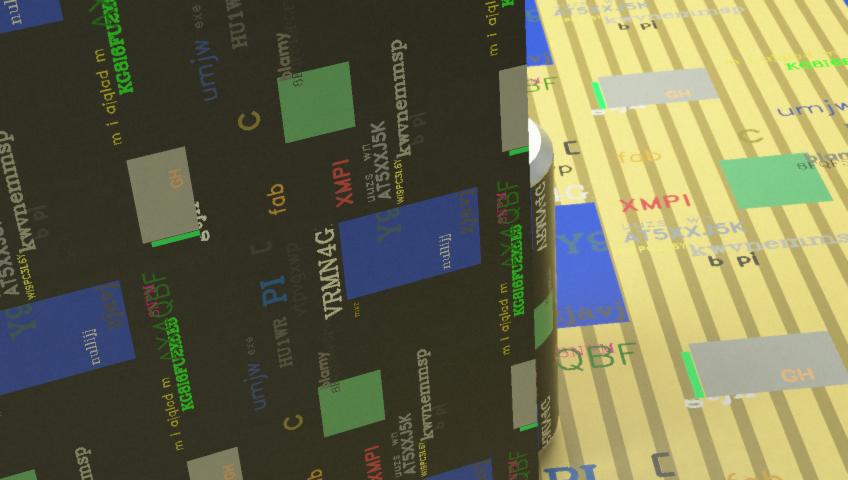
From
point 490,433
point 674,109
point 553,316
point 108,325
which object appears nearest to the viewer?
point 108,325

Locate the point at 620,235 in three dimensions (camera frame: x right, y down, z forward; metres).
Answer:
(0.085, -0.002, 0.674)

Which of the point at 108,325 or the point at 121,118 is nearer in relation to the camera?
the point at 121,118

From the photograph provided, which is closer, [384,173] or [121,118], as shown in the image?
[121,118]

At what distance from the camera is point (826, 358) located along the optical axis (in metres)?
0.597

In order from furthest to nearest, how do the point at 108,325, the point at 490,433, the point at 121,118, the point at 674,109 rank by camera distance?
1. the point at 674,109
2. the point at 490,433
3. the point at 108,325
4. the point at 121,118

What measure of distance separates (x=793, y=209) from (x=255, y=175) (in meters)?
0.362

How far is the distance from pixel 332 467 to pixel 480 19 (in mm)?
139

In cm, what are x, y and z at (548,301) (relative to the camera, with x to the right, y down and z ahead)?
(4.2, 2.1, 52.8)

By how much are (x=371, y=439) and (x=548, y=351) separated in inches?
4.51

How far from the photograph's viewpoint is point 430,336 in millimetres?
430

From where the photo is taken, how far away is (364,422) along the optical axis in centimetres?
43.8

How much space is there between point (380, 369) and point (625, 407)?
0.580 feet

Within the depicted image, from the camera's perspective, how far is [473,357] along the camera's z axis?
440 millimetres

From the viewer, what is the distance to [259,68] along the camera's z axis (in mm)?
368

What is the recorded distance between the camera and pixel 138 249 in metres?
0.382

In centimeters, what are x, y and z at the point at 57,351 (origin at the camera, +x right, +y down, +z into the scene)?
(-9.2, 2.8, 38.9)

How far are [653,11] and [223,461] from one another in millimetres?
496

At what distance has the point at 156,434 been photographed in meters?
0.413

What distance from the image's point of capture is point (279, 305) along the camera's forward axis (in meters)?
0.406

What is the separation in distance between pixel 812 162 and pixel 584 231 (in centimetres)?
11.8

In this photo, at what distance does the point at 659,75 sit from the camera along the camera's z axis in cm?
79.0

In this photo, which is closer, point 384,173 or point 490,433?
point 384,173
